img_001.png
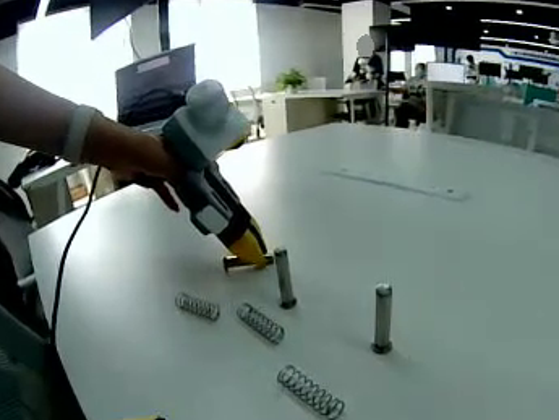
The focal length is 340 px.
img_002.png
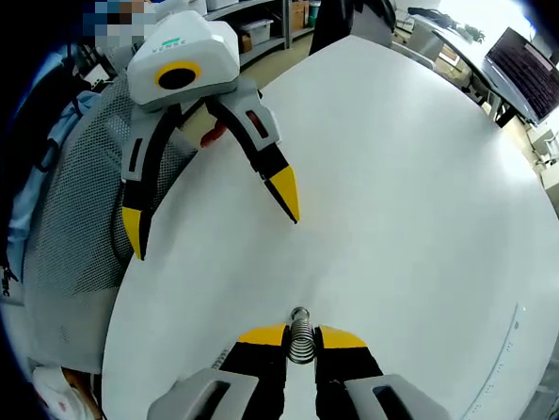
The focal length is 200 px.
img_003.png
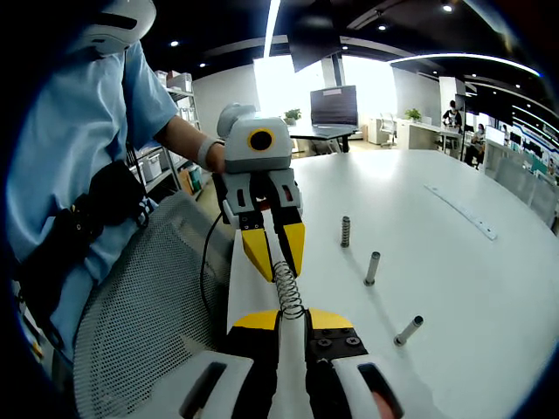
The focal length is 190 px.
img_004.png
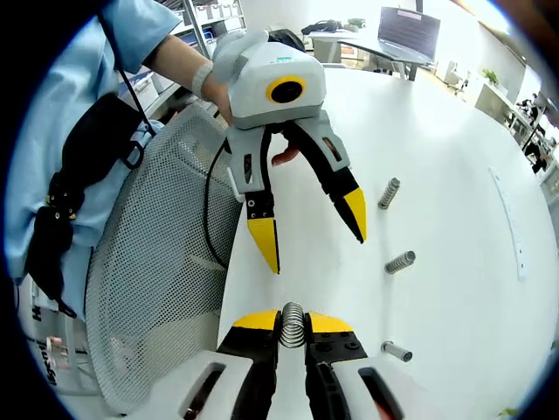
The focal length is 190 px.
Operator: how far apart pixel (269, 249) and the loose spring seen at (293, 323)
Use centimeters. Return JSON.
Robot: {"answer_cm": 7}
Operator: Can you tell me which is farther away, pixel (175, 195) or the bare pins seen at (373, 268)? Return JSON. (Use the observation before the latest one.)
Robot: {"answer": "pixel (175, 195)"}
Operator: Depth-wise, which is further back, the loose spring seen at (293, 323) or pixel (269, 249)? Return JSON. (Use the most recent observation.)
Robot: {"answer": "pixel (269, 249)"}
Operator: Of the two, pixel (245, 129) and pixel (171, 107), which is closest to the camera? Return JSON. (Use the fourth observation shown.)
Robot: {"answer": "pixel (245, 129)"}
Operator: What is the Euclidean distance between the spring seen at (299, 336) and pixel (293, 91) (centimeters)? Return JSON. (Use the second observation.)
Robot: {"answer_cm": 30}
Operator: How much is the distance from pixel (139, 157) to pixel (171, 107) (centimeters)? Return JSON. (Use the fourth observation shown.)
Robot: {"answer_cm": 172}
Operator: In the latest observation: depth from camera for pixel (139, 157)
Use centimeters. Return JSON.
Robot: {"answer_cm": 16}
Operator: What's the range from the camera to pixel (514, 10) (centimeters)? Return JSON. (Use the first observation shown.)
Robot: {"answer_cm": 413}
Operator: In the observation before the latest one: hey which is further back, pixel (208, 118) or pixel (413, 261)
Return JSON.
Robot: {"answer": "pixel (208, 118)"}
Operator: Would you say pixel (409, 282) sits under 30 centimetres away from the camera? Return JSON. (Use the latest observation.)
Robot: {"answer": true}
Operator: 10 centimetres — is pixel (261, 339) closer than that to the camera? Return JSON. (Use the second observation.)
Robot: {"answer": true}
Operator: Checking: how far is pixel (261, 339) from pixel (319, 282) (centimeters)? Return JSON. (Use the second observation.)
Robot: {"answer_cm": 11}
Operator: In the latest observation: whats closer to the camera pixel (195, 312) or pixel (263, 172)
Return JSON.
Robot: {"answer": "pixel (263, 172)"}
